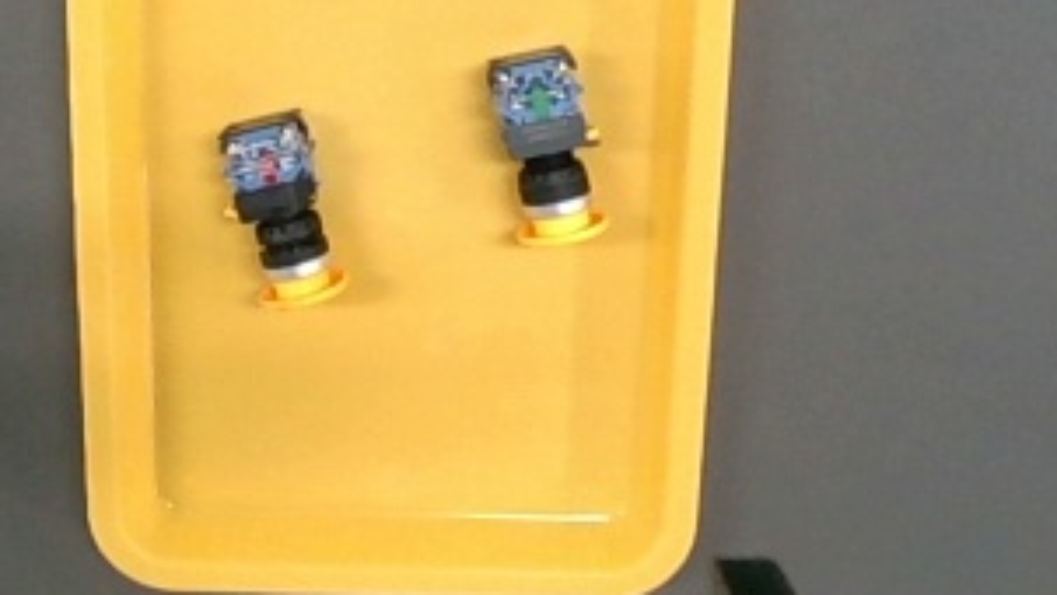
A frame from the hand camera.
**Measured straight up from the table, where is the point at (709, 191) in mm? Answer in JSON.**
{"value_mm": 27}

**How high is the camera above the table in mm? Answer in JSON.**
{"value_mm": 564}

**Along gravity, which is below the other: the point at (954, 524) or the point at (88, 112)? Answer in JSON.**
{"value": "point at (954, 524)"}

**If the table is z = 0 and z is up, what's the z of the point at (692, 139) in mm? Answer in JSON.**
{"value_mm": 26}

